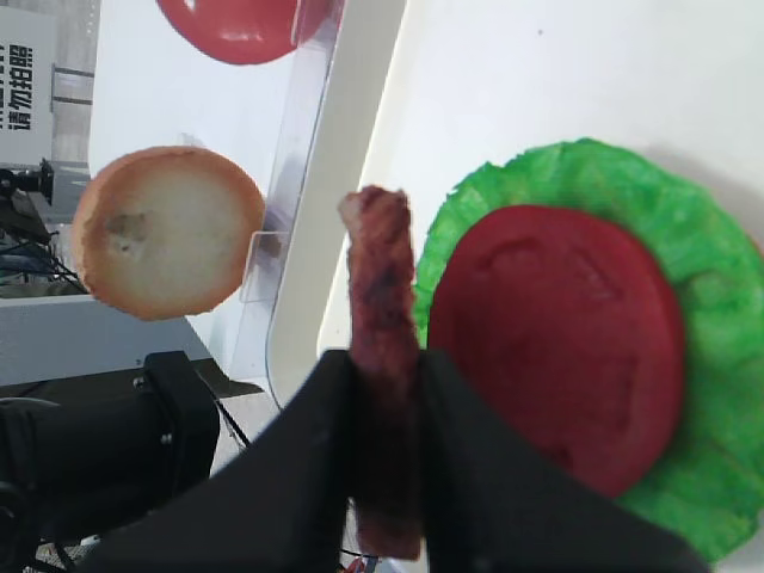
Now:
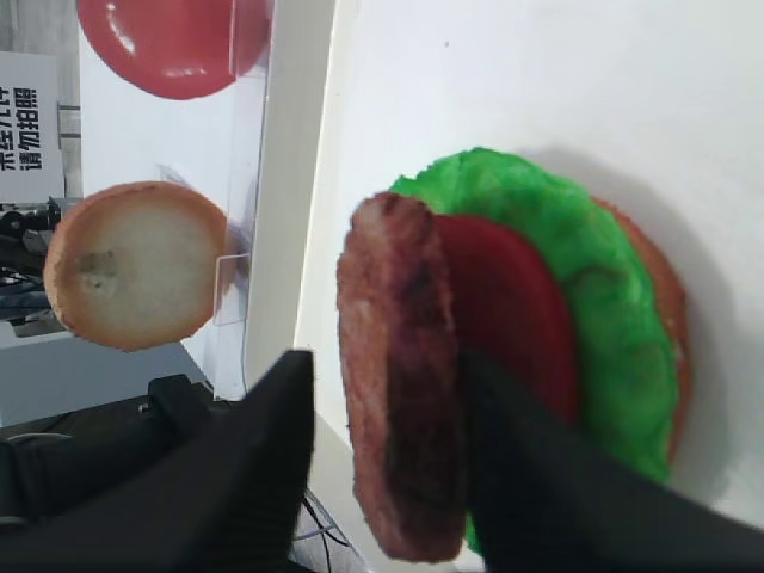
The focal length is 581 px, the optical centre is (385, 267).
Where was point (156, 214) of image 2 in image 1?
[192, 181]
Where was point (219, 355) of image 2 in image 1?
[235, 333]
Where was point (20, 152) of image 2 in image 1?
[10, 110]
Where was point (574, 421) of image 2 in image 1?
[671, 430]
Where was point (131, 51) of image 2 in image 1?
[191, 8]
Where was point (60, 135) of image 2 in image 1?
[52, 98]
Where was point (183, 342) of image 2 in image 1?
[189, 317]
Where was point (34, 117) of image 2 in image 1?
[27, 77]
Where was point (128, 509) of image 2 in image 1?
on the gripper
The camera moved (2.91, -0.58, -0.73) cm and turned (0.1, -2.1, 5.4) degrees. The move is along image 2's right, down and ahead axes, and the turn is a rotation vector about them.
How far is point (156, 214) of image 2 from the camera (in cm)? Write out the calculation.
In image 1: (192, 181)
Lens distortion: small
Corrected for the turn = (192, 181) rotated by (-0.1, 2.1, -5.4) degrees = (208, 200)
Shift in x = 208 - 156 = 52 px
Pixels from centre = 208 - 385 = -177 px
Depth = (focal length · move right - pixels from centre · move ahead) / shift = (581 · 2.91 - (-177) · (-0.73)) / 52 = (1690.71 - 129.21) / 52 = 1561.5 / 52 = 30.0 cm
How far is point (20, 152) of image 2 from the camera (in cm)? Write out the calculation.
In image 1: (10, 110)
Lens distortion: small
Corrected for the turn = (10, 110) rotated by (-0.1, 2.1, -5.4) degrees = (27, 149)
Shift in x = 27 - 20 = 7 px, too small to triangulate
Estimated depth ≈ 229.0 cm
